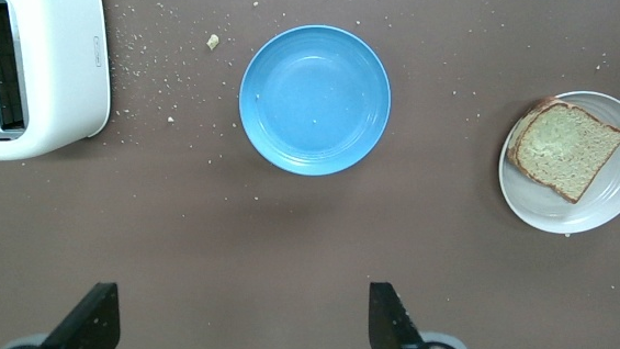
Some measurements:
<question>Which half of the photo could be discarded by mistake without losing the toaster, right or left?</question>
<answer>right</answer>
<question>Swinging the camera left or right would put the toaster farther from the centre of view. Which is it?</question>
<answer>right</answer>
